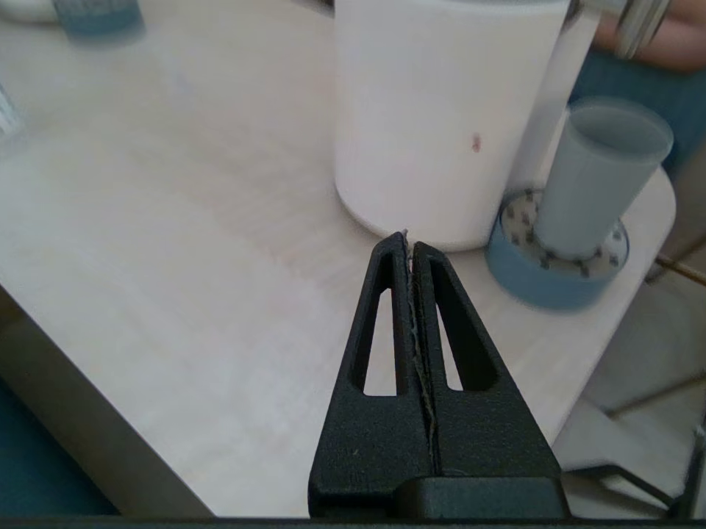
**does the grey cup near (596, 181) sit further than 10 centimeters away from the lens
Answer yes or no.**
Yes

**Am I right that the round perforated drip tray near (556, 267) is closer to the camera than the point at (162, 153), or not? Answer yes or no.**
Yes

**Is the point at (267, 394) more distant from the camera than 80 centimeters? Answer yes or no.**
No

